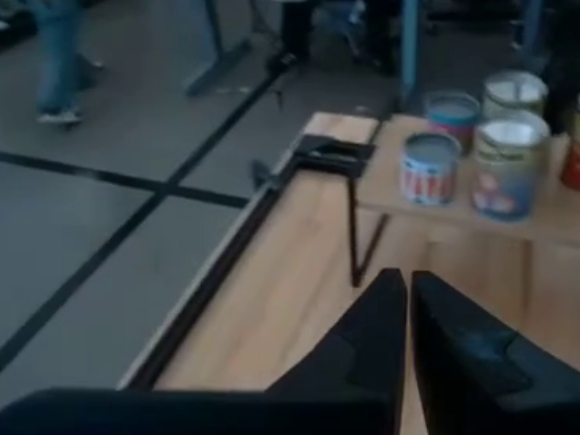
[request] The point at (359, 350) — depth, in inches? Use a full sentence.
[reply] The point at (359, 350) is at a depth of 2.7 inches.
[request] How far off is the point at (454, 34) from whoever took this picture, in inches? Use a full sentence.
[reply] From the lens, the point at (454, 34) is about 126.7 inches away.
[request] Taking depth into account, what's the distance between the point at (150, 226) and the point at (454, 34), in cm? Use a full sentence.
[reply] The point at (150, 226) and the point at (454, 34) are 229.7 centimeters apart.
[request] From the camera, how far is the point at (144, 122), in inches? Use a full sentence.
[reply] The point at (144, 122) appears at a camera distance of 111.6 inches.
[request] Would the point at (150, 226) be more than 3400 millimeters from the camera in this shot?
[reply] No.
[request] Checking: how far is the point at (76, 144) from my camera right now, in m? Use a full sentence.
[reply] Seen from the camera, the point at (76, 144) lies at a depth of 2.742 meters.
